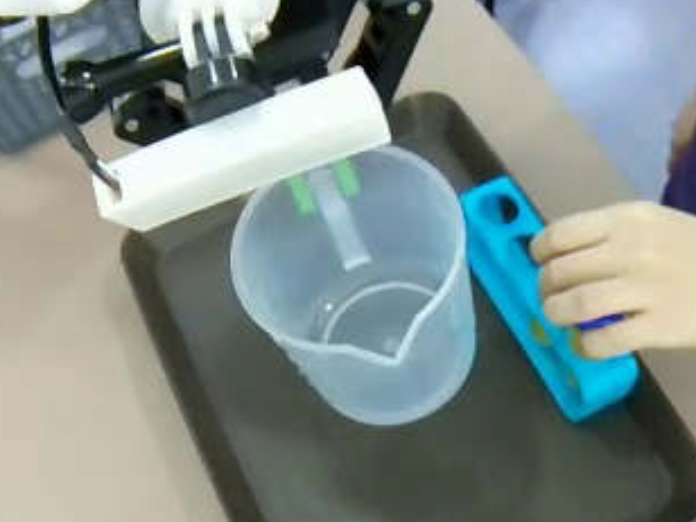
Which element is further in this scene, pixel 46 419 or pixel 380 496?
pixel 46 419

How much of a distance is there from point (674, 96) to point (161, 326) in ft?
5.21

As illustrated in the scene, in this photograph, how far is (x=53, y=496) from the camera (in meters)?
0.55

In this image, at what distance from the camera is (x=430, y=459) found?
0.52 m

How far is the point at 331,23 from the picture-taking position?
10.36 inches

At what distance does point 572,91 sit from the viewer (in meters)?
1.86

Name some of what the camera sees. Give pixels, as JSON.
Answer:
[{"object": "clear measuring beaker", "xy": [355, 290]}, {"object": "small blue rack", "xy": [529, 290]}]

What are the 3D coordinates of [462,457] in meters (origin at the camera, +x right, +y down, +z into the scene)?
(0.074, 0.128, 0.522)

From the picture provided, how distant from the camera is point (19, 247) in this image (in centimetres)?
67.3

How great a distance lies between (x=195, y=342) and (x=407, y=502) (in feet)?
0.65

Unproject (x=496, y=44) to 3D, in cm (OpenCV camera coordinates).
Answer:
(12.8, -19.6, 71.4)

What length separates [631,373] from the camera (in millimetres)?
482

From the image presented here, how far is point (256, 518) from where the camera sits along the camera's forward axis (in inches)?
20.30

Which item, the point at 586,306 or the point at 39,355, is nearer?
the point at 586,306

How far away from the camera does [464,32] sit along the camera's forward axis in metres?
0.72

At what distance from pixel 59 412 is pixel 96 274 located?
0.12 m

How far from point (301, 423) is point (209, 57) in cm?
37.5

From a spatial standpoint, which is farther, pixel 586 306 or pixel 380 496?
pixel 380 496
